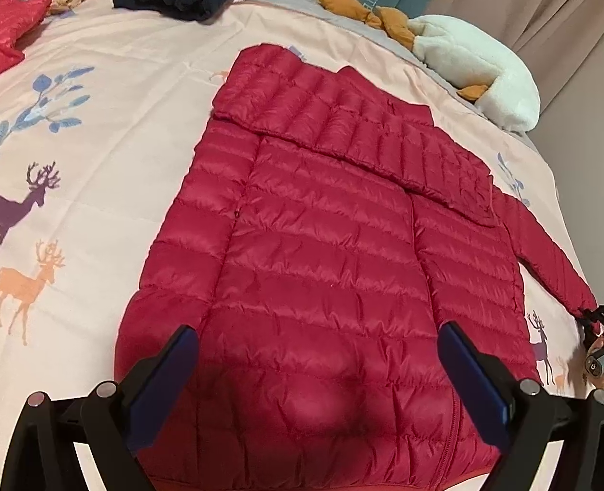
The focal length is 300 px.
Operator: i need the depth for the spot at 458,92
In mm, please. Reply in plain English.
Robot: In camera coordinates, the spot at 458,92 has a depth of 661 mm.
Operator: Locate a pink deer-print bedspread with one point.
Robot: 105,132
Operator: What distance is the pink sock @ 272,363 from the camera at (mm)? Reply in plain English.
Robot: This photo doesn't show any pink sock.
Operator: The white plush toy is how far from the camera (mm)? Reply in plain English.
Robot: The white plush toy lies at roughly 594 mm from the camera.
